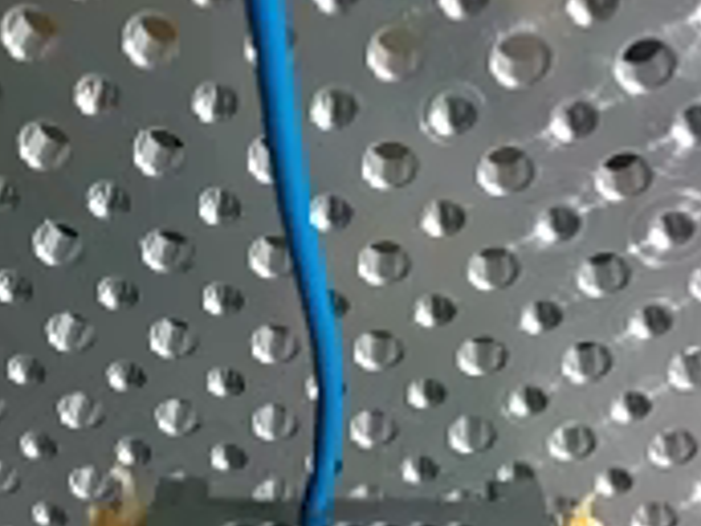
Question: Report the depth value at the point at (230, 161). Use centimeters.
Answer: 21.6

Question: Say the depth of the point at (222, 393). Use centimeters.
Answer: 24.4

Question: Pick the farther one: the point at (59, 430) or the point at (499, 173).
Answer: point at (59, 430)

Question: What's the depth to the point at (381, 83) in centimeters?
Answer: 20.7

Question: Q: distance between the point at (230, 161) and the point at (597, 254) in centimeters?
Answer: 6.9

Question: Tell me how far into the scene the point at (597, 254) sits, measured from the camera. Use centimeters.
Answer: 22.6

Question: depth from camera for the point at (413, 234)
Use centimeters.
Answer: 22.2

